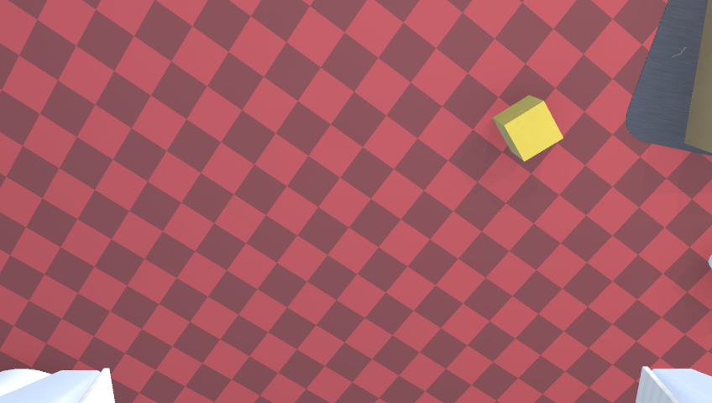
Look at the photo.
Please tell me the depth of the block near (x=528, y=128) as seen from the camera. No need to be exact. ~11 inches
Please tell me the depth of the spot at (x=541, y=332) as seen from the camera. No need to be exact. ~14 inches
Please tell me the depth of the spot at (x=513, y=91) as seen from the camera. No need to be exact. ~12 inches
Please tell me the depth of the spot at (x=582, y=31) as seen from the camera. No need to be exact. ~11 inches
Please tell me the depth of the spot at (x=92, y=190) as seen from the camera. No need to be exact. ~12 inches
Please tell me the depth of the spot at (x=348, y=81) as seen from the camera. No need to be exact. ~12 inches
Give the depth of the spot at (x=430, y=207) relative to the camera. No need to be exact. ~13 inches
